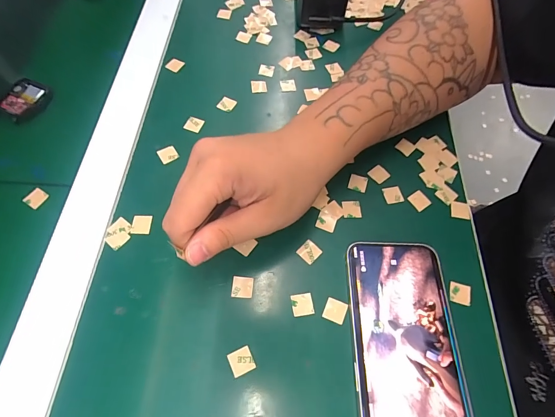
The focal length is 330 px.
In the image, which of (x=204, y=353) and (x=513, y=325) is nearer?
(x=204, y=353)

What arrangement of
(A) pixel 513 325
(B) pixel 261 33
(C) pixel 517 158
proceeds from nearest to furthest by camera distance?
(A) pixel 513 325, (B) pixel 261 33, (C) pixel 517 158

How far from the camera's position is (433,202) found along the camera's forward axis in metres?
0.287

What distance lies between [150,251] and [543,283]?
297 millimetres

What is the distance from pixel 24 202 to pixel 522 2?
17.06 inches

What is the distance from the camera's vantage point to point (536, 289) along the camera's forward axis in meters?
0.248

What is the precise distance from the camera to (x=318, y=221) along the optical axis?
0.273m

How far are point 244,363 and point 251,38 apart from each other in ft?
1.096

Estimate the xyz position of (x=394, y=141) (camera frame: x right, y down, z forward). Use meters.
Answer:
(0.110, -0.062, 0.309)

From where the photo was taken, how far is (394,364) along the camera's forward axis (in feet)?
0.720

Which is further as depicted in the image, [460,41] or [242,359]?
[460,41]

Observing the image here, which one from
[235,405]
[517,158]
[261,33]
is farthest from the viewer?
[517,158]

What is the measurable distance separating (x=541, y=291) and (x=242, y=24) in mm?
394

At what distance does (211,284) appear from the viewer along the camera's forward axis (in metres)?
0.246

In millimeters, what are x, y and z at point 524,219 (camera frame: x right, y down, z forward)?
(204, 9, 273)

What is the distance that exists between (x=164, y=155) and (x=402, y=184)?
0.213 meters

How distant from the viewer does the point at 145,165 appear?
0.291 m

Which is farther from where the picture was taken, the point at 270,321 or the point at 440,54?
the point at 440,54

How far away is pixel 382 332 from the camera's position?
8.98 inches

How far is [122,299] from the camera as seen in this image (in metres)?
0.238

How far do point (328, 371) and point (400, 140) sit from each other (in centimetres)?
21.1

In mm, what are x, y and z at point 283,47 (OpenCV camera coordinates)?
(7, -179, 367)

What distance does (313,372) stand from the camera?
0.222 metres
